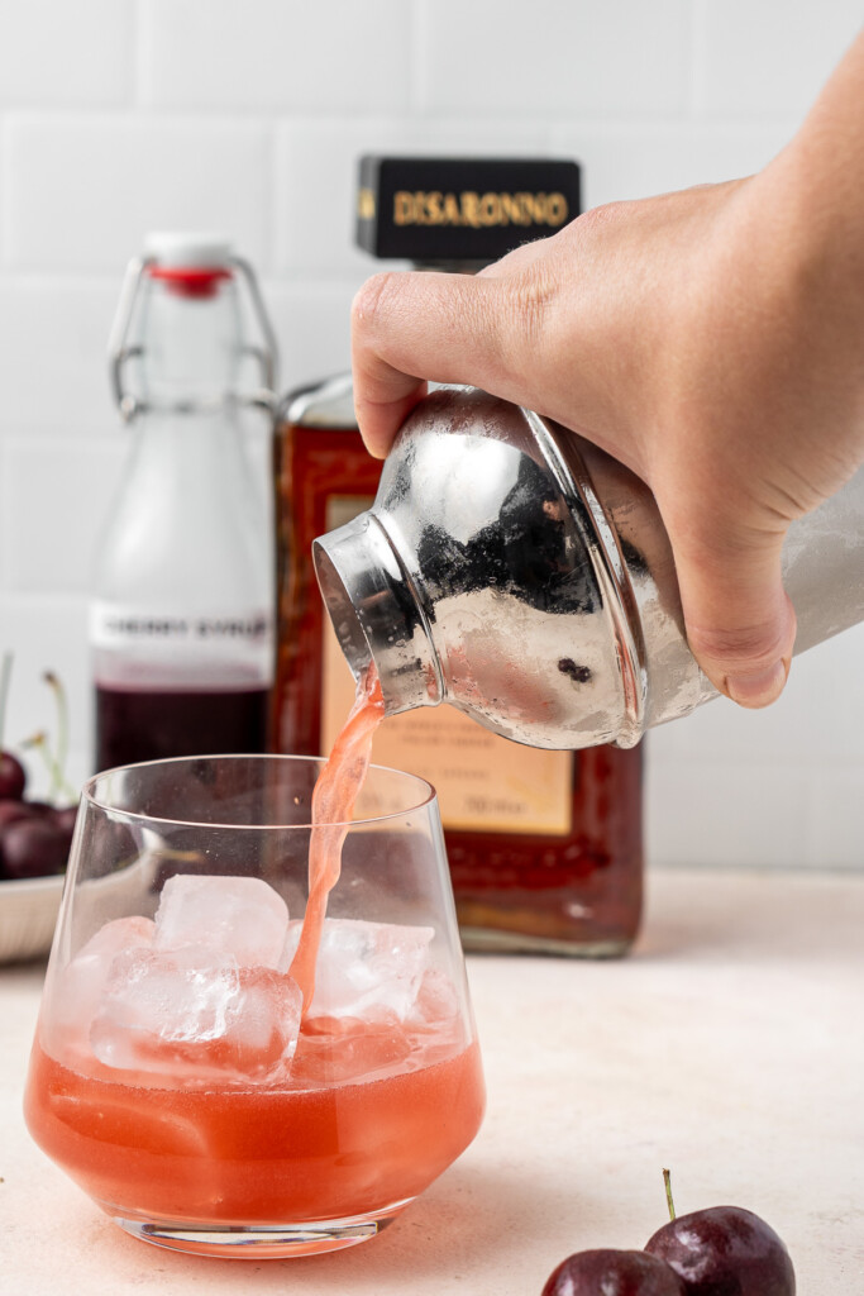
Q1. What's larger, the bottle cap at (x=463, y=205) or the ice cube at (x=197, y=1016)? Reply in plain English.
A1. In real life, the bottle cap.

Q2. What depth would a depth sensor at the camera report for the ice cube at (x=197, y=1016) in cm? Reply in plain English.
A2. Its depth is about 46.4 cm.

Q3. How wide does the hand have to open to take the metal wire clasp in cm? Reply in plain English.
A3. Just about 5.0 cm.

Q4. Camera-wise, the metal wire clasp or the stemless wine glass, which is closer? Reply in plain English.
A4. That's the stemless wine glass.

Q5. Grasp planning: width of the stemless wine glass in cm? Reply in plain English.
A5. About 10.2 cm, judging by the image.

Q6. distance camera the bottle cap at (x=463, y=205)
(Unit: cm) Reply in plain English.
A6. Depth: 66.0 cm.

